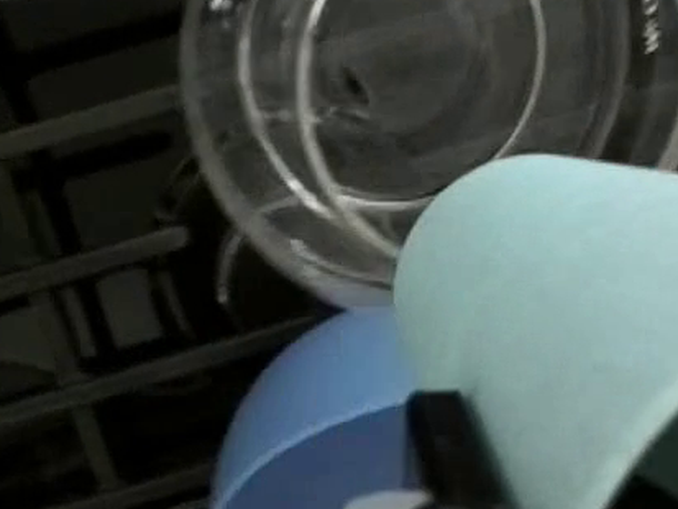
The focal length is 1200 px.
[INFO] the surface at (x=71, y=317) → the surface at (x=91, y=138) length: 73 millimetres
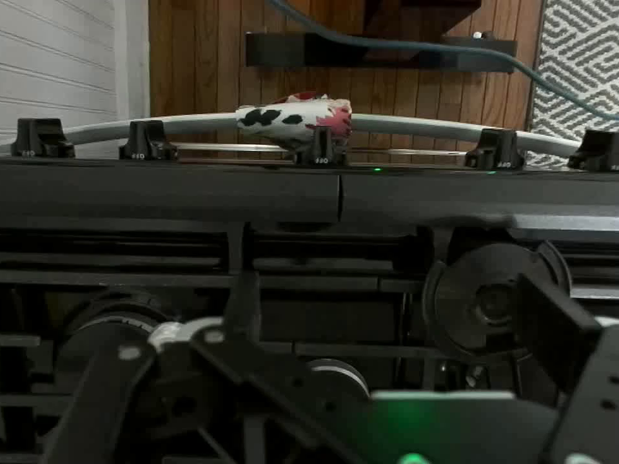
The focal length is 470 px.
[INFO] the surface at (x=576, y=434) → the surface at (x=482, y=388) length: 310 millimetres
